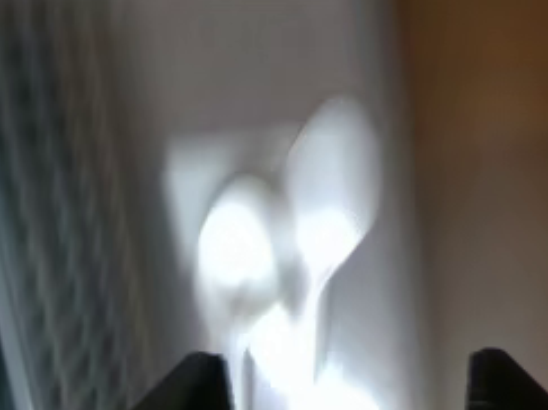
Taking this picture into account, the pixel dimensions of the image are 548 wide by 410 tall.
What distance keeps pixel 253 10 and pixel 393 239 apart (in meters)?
0.111

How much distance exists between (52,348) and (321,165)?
122mm

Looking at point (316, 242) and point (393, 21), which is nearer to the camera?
point (393, 21)

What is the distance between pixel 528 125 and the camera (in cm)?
28.4

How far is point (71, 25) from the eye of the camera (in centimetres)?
29.7

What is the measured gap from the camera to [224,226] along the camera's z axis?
12.46 inches

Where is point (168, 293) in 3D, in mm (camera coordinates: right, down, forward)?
(-45, 38, 326)

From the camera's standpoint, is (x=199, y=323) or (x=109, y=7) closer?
(x=109, y=7)

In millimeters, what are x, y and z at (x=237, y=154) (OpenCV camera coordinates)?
(-15, -22, 309)

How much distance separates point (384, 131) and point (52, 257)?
5.30 inches

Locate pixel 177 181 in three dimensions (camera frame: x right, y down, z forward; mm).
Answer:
(-40, -11, 314)

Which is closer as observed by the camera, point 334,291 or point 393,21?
point 393,21

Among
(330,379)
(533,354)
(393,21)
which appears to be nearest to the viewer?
(393,21)

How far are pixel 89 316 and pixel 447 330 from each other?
0.145 metres

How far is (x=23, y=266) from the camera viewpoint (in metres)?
0.252

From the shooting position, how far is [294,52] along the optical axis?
295 millimetres

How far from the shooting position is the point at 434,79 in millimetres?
287

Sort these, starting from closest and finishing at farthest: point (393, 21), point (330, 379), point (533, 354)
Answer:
point (393, 21), point (533, 354), point (330, 379)

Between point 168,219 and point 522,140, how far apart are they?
151 mm

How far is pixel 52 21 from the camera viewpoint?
0.288 m

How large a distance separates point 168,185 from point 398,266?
103 millimetres

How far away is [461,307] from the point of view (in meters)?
0.307

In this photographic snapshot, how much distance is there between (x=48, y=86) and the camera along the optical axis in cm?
27.6
